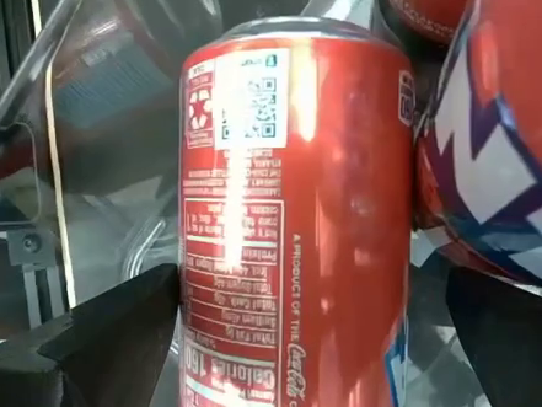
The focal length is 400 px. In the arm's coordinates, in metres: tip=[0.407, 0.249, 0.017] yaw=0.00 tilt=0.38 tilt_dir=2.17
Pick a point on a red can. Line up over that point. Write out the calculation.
Red can: at (298, 87)
Spot straight below the gripper: (314, 280)
Offset right in the image ≈ 0.000 m
Offset up in the image ≈ 0.046 m
Image right, in the arm's axes = (cos(yaw), sin(yaw)) = (cos(0.00), sin(0.00)) = (1.000, 0.000)
Image up, in the arm's axes = (-sin(yaw), cos(yaw)) = (0.000, 1.000)
Move = offset right × image right + offset up × image up = 0.000 × (1.000, 0.000) + 0.046 × (0.000, 1.000) = (0.000, 0.046) m
Goal = tip + move = (0.407, 0.249) + (0.000, 0.046) = (0.407, 0.295) m
Distance to move = √(0.000² + 0.046²) = 0.046 m
Lined up before moving (within 0.02 m)? 0.046 ≥ 0.02, so no
